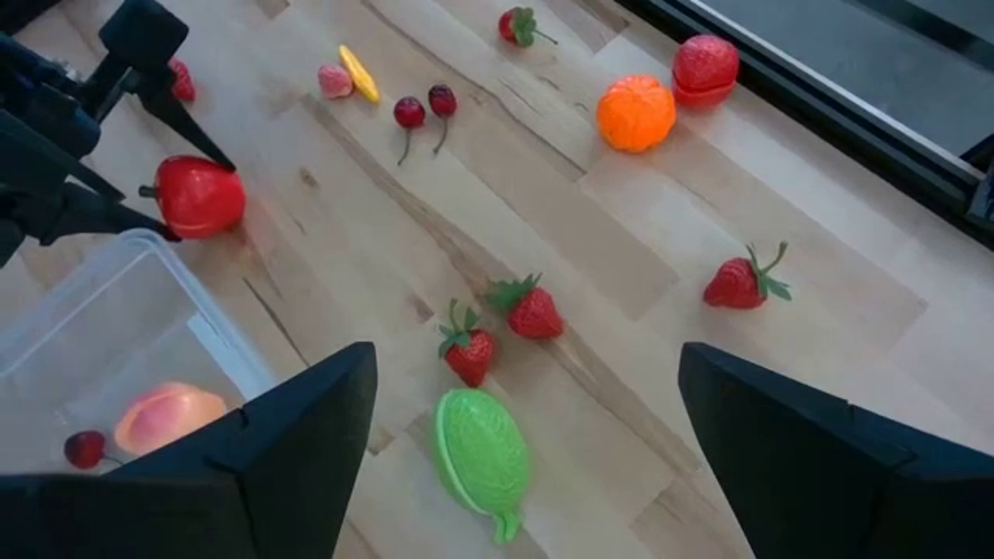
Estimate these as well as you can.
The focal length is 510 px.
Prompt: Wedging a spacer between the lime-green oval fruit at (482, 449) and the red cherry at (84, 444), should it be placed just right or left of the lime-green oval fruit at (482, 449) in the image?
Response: left

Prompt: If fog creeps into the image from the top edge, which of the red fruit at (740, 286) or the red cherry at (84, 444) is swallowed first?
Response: the red fruit

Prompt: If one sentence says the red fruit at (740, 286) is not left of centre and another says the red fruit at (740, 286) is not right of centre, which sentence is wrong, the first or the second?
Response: the second

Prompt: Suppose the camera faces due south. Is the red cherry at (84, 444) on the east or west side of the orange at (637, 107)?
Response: east

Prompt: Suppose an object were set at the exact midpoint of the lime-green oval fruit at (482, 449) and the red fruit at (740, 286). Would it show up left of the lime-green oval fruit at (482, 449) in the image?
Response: no

